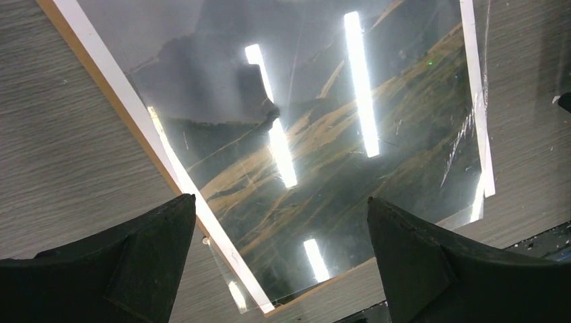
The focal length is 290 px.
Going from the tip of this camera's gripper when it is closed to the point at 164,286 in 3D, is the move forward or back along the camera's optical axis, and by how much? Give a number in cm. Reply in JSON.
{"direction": "back", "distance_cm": 3.9}

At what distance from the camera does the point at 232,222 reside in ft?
0.905

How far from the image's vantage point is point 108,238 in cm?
8.5

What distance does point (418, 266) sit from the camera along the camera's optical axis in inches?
3.56

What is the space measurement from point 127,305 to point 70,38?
0.641ft

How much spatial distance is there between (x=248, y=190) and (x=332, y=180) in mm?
82

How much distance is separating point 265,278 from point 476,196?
26.0 cm

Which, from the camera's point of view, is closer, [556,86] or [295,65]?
[295,65]

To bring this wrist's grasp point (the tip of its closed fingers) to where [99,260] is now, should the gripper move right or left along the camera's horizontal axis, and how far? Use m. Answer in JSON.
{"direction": "left", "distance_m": 0.044}

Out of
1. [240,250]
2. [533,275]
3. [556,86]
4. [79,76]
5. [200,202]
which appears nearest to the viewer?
[533,275]

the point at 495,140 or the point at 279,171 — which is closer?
the point at 279,171

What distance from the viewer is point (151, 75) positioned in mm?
215

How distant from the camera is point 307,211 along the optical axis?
0.291m

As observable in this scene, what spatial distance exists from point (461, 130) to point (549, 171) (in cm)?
16.2

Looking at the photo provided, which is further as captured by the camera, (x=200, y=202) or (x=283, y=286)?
(x=283, y=286)

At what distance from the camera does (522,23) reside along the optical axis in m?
0.273

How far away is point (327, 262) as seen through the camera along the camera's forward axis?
0.321m

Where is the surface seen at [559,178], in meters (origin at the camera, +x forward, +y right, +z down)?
(0.364, 0.347, 0.019)

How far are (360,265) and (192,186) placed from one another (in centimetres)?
20.9

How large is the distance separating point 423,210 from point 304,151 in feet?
0.531

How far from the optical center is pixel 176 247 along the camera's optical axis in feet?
0.402

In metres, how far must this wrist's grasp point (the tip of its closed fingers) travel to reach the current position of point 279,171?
0.119

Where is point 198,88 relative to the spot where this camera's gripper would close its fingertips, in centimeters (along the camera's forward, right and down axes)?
(7.7, -6.5, -7.6)

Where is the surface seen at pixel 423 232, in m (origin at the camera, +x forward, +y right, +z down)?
(0.091, 0.044, 0.022)

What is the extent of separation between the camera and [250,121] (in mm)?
245

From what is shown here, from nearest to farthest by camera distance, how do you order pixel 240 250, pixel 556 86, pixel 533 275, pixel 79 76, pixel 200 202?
pixel 533 275 < pixel 79 76 < pixel 200 202 < pixel 240 250 < pixel 556 86

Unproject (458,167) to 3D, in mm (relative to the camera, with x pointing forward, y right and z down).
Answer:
(314, 188, 5)
